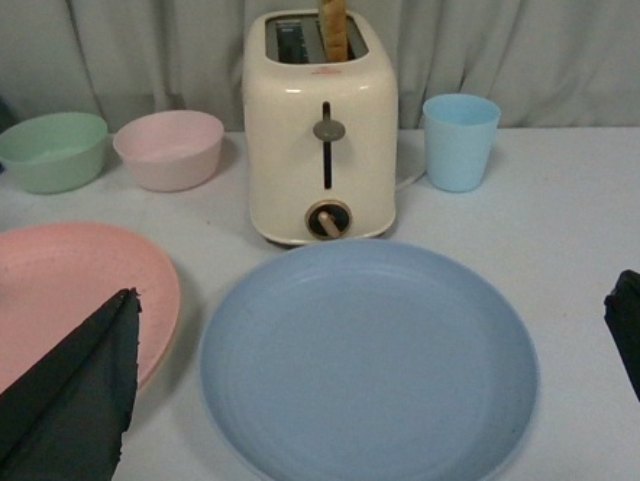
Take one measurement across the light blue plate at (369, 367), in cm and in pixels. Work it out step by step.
Physical size ≈ 22.3 cm
Opposite edges: (200, 372), (537, 372)
Size in the image = 537 − 200 = 337 px
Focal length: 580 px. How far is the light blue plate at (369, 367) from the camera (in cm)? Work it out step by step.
Distance from the camera = focal length × physical size ÷ size in the image = 580 × 22.3 ÷ 337 = 38.4 cm
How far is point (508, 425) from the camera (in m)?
0.35
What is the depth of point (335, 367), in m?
0.41
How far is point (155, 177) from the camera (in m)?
0.61
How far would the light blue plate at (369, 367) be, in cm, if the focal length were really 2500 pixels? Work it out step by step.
Distance from the camera = focal length × physical size ÷ size in the image = 2500 × 22.3 ÷ 337 = 165.4 cm
